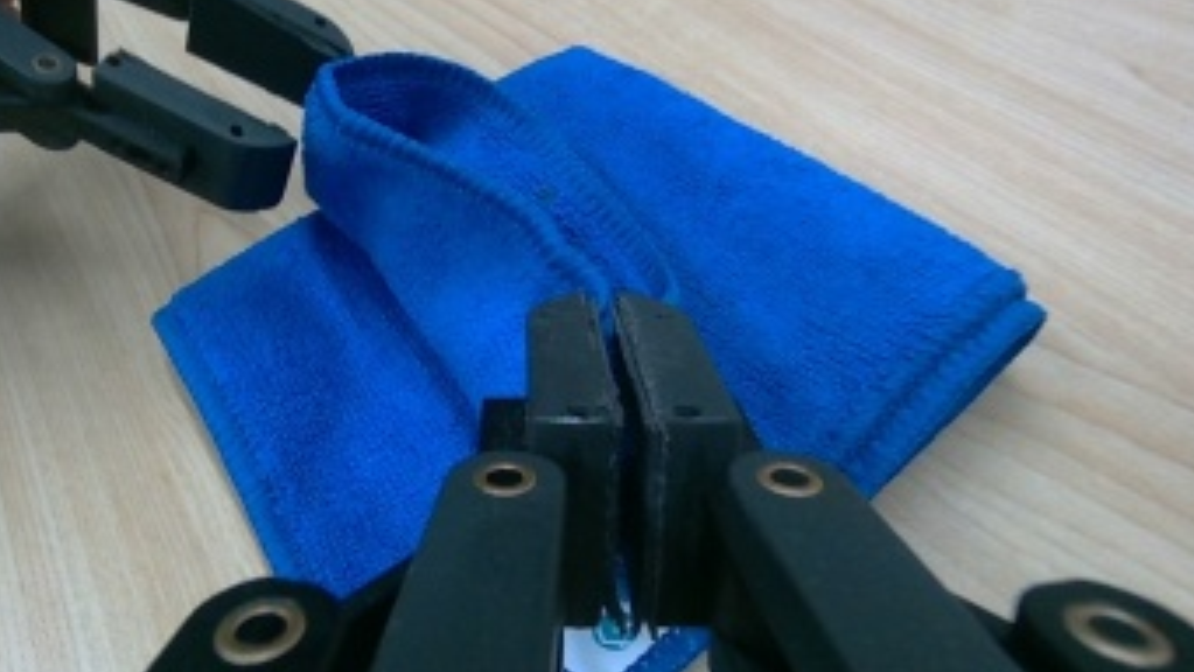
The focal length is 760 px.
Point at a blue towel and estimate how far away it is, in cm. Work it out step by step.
Position in the image: (533, 155)
Edge pixels: (173, 360), (916, 217)
Size in pixels = √((916 − 173)² + (360 − 217)²) = 757 px
Physical size ≈ 17.2 cm
Depth = focal length × physical size ÷ size in pixels = 760 × 17.2 ÷ 757 = 17.3 cm
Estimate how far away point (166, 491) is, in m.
0.18
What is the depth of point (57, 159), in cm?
27.1
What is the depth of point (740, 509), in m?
0.07
